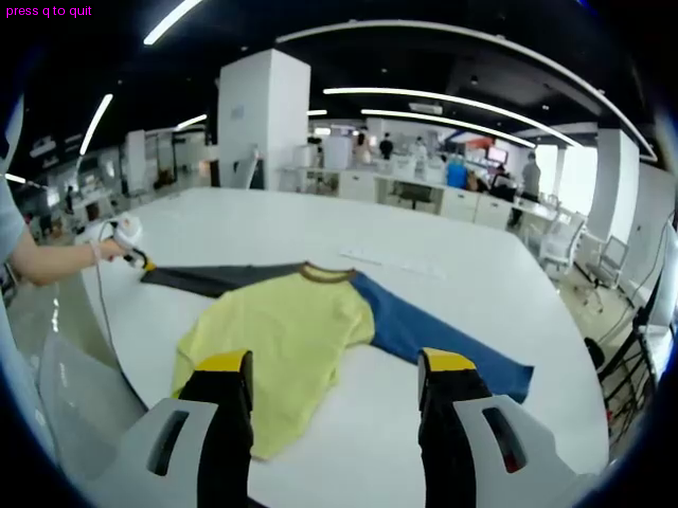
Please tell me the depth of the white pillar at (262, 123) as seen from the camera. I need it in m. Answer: 2.51 m.
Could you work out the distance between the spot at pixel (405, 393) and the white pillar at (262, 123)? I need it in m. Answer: 3.16 m.
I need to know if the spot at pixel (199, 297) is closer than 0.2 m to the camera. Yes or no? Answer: No.
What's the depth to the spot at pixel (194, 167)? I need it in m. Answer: 6.04 m.
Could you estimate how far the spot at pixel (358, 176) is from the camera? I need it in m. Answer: 2.43 m.
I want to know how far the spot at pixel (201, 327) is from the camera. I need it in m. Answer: 0.34 m.
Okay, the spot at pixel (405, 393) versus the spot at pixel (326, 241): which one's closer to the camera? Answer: The spot at pixel (405, 393).
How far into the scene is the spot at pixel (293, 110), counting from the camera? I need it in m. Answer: 2.84 m.
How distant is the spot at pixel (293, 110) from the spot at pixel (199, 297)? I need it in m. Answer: 3.33 m.
